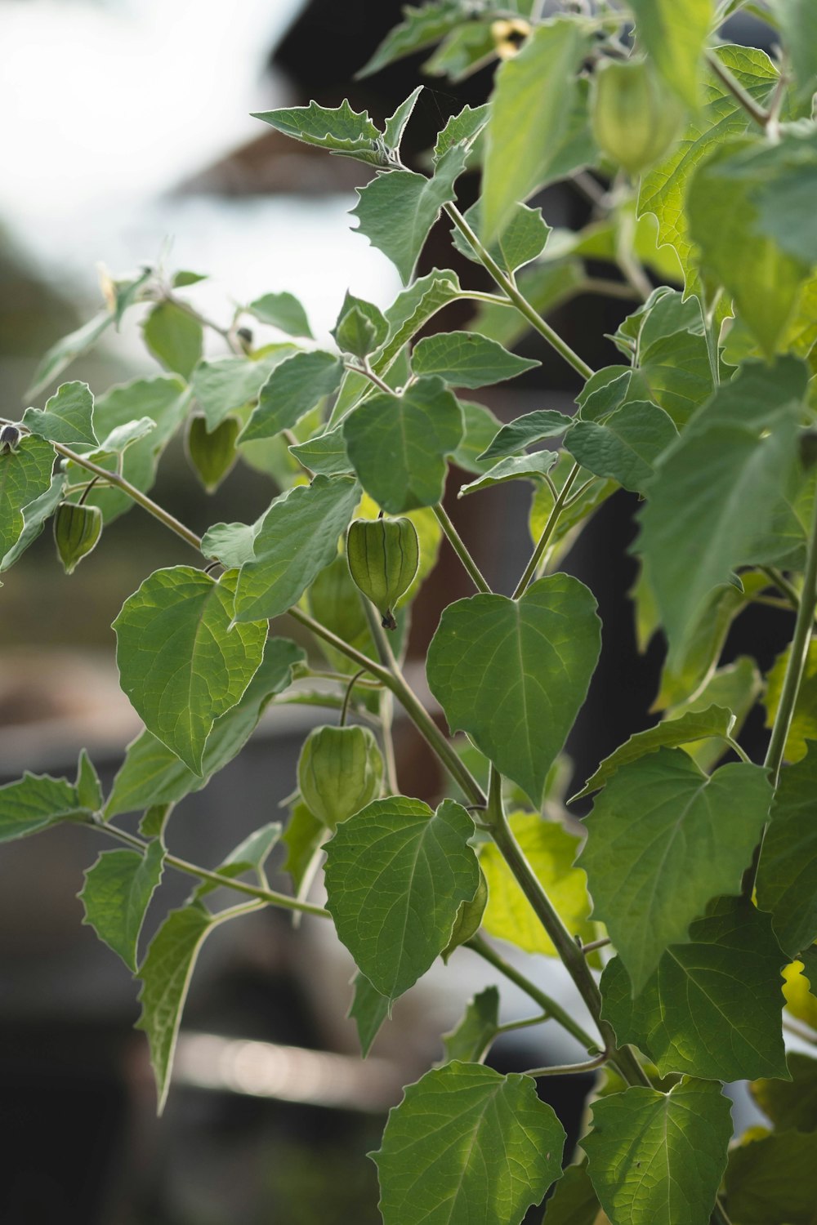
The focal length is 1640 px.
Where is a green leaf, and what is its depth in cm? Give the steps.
Location: (721, 487)
Edge pixels: (667, 637), (783, 358)
Apparent size = sqrt((783 - 667)^2 + (637 - 358)^2) = 302 px
True size: about 7.5 cm
Depth = focal length * true size / apparent size = 1640 * 7.5 / 302 = 40.7 cm
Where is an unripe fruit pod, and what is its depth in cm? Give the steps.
Location: (633, 114)
Edge pixels: (616, 60), (649, 166)
Apparent size = sqrt((649 - 616)^2 + (166 - 60)^2) = 111 px
True size: about 3.0 cm
Depth = focal length * true size / apparent size = 1640 * 3.0 / 111 = 44.3 cm
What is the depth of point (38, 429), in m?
0.59
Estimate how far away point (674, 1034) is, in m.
0.56
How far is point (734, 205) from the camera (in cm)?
41.1
